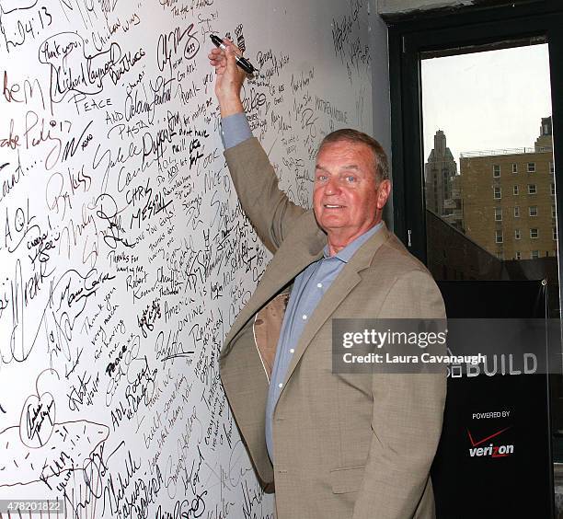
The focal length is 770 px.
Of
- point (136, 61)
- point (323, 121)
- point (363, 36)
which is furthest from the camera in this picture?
point (363, 36)

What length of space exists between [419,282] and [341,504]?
0.51 m

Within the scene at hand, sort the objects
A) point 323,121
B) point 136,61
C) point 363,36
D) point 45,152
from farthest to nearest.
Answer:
point 363,36, point 323,121, point 136,61, point 45,152

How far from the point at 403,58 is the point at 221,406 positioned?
85.3 inches

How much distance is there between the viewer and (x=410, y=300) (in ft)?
5.41

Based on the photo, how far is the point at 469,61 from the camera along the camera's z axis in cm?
345

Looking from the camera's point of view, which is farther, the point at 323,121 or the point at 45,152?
the point at 323,121

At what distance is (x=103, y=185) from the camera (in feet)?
4.86

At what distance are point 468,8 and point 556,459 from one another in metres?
1.96

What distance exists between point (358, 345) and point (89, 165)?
671 mm

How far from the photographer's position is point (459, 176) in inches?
135

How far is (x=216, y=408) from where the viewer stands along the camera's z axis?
1.92m

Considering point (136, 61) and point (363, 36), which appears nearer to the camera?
point (136, 61)

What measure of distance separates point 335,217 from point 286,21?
88 cm

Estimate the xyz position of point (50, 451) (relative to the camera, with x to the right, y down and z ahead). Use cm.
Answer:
(-39, 33, 131)

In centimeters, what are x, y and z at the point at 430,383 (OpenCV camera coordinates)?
(31, 26, 163)

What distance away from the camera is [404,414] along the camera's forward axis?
160 centimetres

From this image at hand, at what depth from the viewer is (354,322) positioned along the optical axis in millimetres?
1703

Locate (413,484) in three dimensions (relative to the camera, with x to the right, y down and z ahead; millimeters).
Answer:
(275, 469, 1607)

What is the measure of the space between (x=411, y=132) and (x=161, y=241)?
209 centimetres

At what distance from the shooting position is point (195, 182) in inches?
72.4

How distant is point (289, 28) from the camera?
2.43m

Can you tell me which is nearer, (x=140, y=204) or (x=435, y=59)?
(x=140, y=204)
